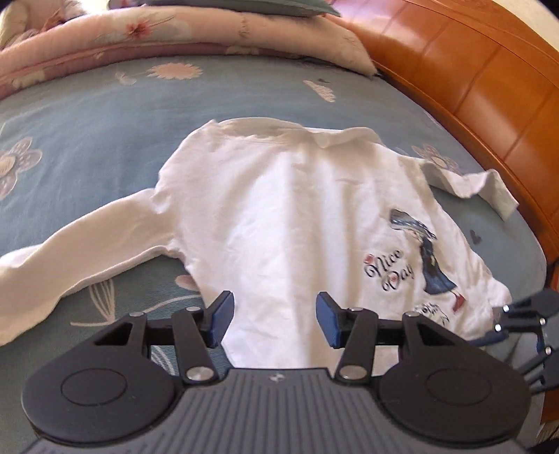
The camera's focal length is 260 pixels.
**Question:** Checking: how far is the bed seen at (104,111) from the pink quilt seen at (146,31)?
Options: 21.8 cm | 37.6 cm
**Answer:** 37.6 cm

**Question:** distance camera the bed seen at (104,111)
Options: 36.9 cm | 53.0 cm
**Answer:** 36.9 cm

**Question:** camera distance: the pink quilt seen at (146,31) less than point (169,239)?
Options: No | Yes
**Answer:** No

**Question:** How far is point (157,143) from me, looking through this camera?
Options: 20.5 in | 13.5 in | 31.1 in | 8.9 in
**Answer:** 13.5 in

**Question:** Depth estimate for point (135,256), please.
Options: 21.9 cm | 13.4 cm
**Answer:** 21.9 cm

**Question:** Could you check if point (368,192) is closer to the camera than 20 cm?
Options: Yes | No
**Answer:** No

